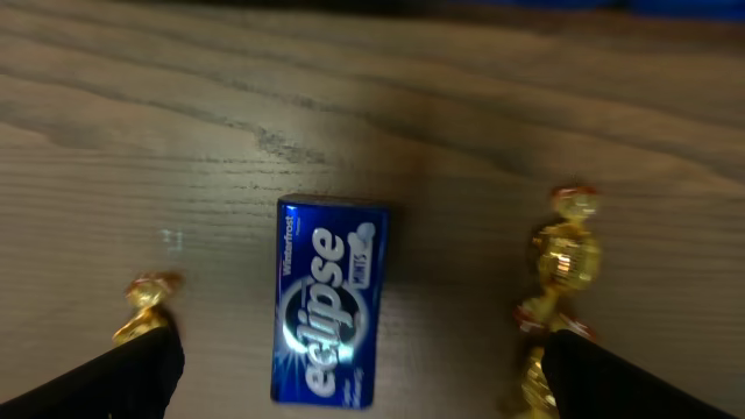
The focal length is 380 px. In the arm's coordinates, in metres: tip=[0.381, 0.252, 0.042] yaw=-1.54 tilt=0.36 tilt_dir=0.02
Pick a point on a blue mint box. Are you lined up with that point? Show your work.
Blue mint box: pixel (332, 231)
Spot straight below the gripper: (371, 288)
Gap right in the image ~ -0.013 m
Gap up in the image ~ 0.019 m
Image right, in the arm's axes = (cos(yaw), sin(yaw)) = (cos(-1.54), sin(-1.54)) = (0.031, -1.000)
Image up, in the arm's axes = (-sin(yaw), cos(yaw)) = (1.000, 0.031)
Move = gap right * image right + gap up * image up = -0.013 * (0.031, -1.000) + 0.019 * (1.000, 0.031) = (0.019, 0.014) m
Target = tip + move = (0.381, 0.252) + (0.019, 0.014) = (0.400, 0.266) m
Length of the move = sqrt(0.019**2 + 0.014**2) = 0.024 m
Lined up (within 0.02 m)? 0.024 >= 0.02, so no
